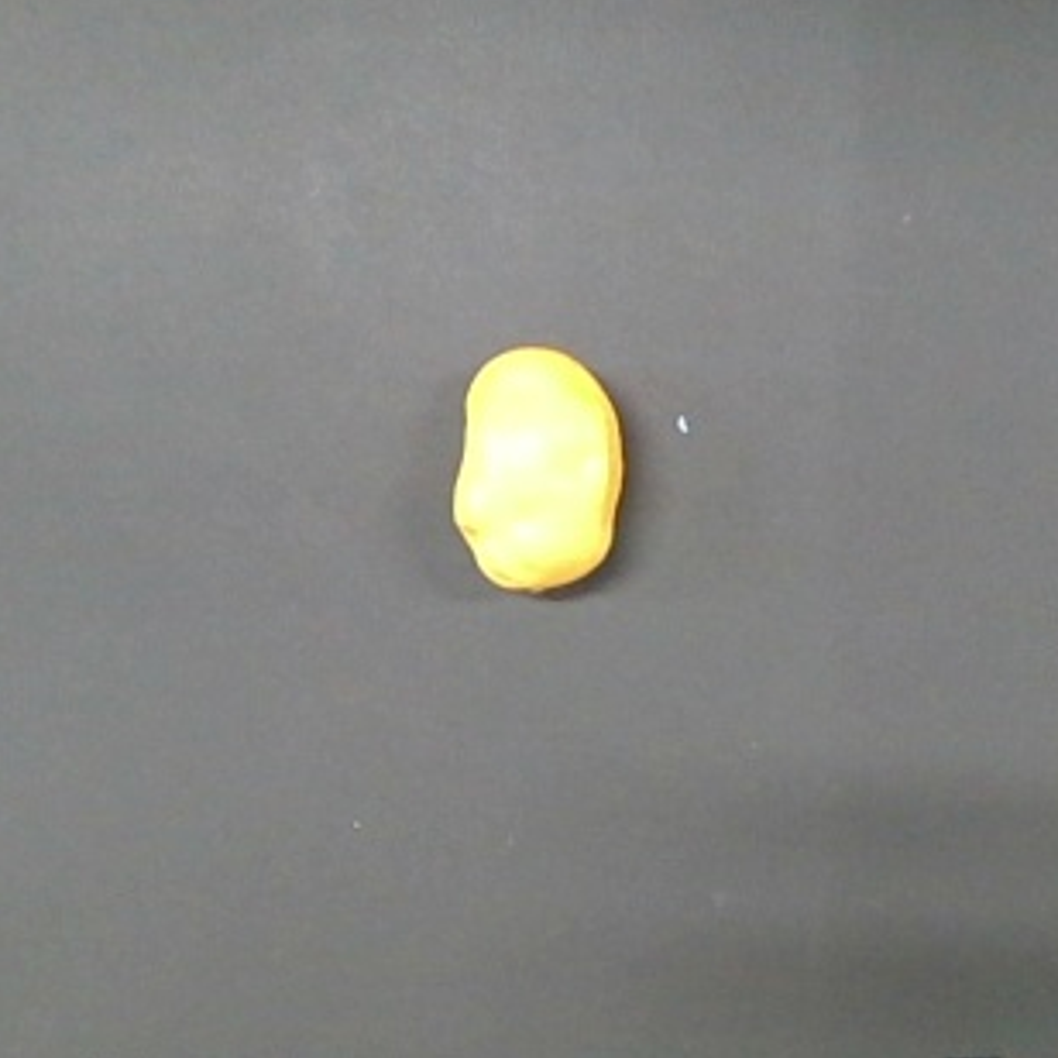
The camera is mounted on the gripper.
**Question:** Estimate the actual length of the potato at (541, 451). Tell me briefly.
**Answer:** Estimated 4 inches.

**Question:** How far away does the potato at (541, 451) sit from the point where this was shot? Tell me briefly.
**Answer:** 20 inches or so.

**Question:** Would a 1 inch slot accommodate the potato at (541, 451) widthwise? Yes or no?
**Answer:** No.

